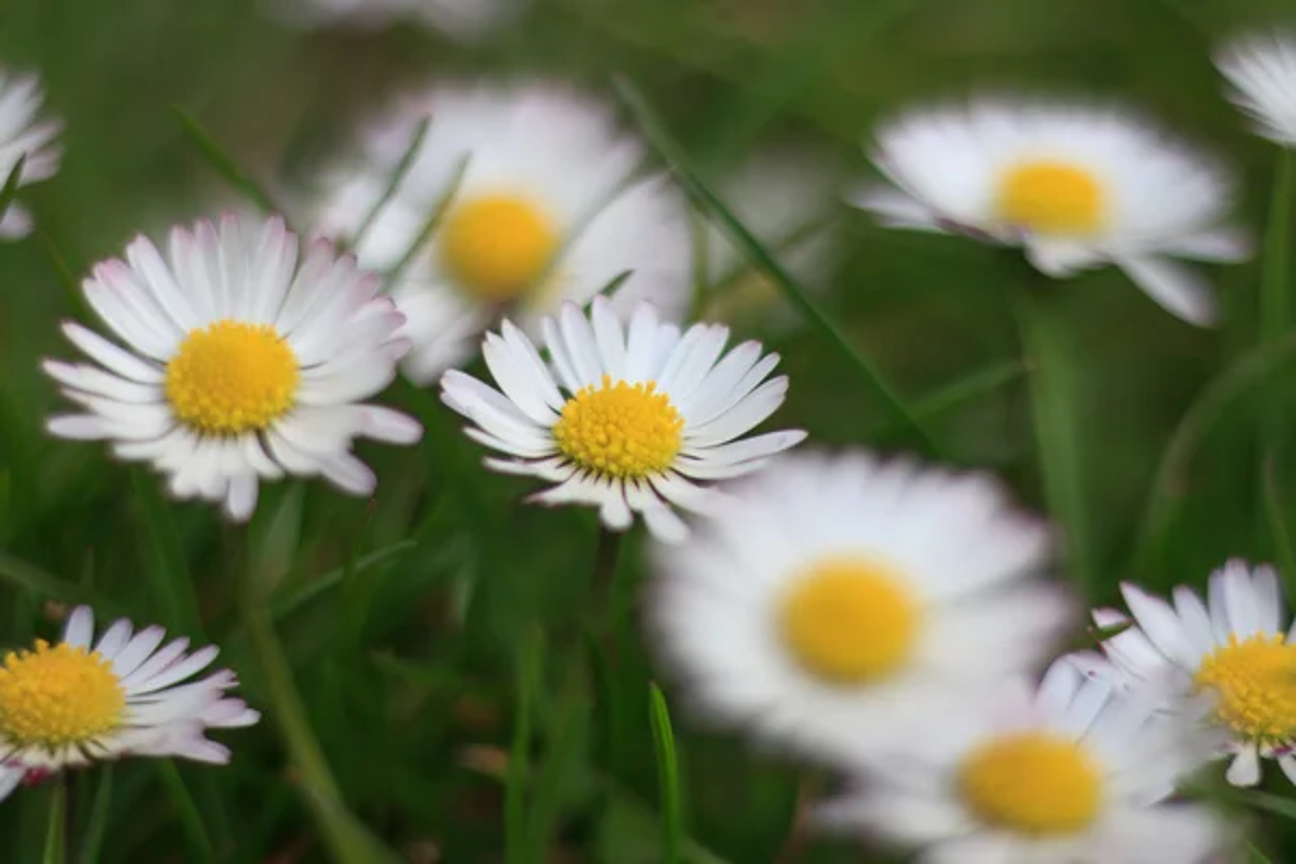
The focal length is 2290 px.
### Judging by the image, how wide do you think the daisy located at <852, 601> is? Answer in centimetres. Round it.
Approx. 2 cm

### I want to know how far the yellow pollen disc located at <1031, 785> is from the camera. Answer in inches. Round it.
Approx. 5 in

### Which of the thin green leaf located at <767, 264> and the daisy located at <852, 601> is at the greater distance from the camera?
The thin green leaf

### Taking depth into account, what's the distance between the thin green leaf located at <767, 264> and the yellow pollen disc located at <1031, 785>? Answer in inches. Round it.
Approx. 2 in

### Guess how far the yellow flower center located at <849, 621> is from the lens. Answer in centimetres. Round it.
Approx. 13 cm

